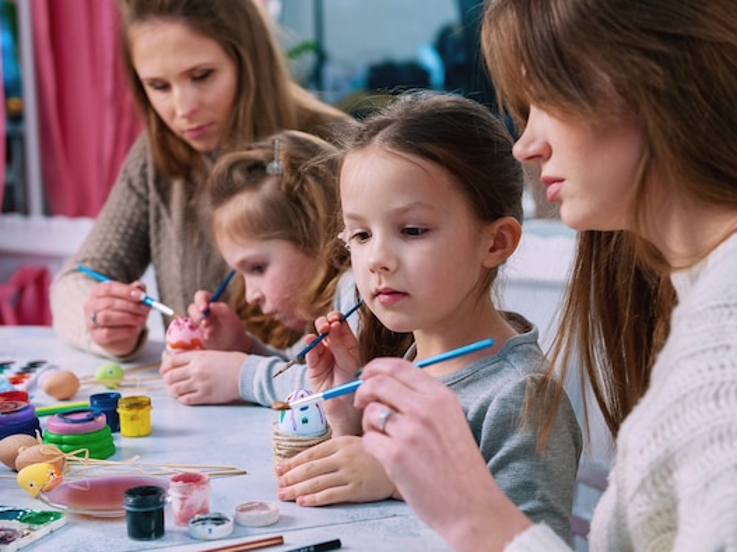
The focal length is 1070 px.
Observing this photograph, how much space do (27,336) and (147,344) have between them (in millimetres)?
268

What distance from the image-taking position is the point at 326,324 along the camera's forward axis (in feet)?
4.62

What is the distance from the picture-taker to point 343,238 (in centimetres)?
139

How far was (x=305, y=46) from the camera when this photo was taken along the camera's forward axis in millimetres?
3712

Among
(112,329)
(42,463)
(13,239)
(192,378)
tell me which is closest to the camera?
(42,463)

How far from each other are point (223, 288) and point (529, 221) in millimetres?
787

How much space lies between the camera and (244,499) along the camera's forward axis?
117cm

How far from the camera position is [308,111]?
7.43 ft

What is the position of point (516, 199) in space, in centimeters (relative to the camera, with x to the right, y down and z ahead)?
(19, -10, 139)

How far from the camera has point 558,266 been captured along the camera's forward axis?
209 cm

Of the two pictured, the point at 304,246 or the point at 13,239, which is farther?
the point at 13,239

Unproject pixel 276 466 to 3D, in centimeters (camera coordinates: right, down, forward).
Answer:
(-11, 22, 124)

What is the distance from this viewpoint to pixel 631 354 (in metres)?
1.18

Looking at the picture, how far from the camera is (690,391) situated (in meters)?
0.82

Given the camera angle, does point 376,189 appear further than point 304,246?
No

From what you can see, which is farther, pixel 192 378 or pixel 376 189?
pixel 192 378

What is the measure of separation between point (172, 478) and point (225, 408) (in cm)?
47

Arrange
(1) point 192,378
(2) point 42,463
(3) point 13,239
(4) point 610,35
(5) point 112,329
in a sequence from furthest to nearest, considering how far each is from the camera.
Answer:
(3) point 13,239 → (5) point 112,329 → (1) point 192,378 → (2) point 42,463 → (4) point 610,35

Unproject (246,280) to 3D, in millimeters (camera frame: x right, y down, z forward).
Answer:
(-214, 7, 1882)

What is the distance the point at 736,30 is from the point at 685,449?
361mm

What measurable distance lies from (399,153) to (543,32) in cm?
40

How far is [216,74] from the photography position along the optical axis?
210cm

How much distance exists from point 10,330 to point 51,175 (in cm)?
160
